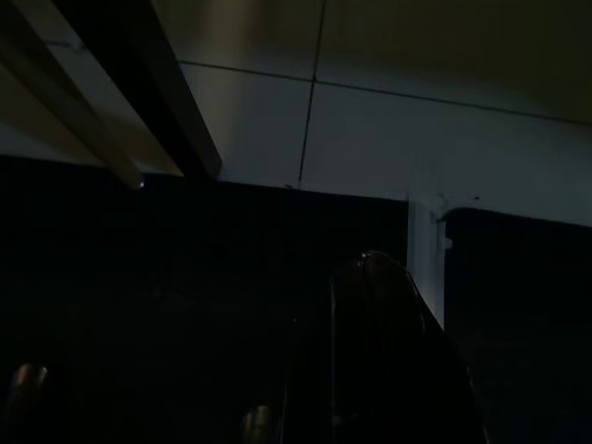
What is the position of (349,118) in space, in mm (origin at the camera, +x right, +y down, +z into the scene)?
(85, -163, 733)

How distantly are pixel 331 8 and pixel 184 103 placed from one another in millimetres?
430

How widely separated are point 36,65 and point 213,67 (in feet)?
1.10

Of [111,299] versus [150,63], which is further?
[111,299]

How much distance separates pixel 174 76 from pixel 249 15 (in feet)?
1.34

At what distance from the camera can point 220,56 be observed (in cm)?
75.9

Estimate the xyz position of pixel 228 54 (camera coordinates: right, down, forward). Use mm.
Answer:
(-109, -271, 760)

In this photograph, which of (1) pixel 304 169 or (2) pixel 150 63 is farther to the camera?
(1) pixel 304 169

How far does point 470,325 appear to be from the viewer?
665 mm

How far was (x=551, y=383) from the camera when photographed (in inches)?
25.67

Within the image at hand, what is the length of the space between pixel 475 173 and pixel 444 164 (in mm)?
50

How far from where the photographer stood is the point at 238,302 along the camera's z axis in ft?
2.19

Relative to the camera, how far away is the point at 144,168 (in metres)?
0.70

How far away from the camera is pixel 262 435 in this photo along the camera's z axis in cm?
62.5

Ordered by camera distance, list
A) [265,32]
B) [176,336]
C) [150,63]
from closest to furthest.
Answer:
[150,63] < [176,336] < [265,32]

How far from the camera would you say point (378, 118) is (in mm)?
734

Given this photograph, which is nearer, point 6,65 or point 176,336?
point 6,65

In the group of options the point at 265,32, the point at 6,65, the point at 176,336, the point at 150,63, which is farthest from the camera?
the point at 265,32

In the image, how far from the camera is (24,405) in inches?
24.92

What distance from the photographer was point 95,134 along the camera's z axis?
1.846 feet

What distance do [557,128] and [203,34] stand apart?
1.975 feet

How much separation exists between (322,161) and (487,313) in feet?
1.07

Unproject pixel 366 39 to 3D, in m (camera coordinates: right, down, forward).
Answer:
(0.118, -0.306, 0.773)
